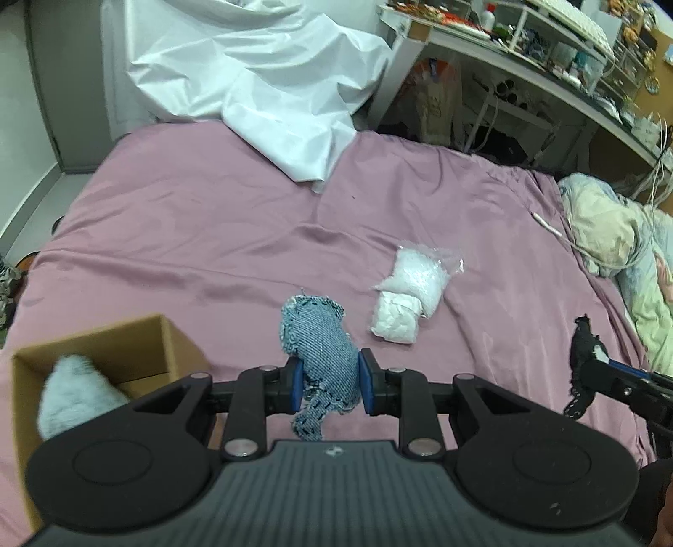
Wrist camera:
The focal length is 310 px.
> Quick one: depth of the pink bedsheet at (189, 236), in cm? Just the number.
34.6
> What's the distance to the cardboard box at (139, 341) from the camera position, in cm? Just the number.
19.5
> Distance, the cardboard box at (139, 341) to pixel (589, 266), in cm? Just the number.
63.6
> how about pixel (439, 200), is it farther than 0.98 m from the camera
no
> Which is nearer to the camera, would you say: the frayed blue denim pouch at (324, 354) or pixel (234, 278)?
frayed blue denim pouch at (324, 354)
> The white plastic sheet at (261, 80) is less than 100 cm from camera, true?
yes
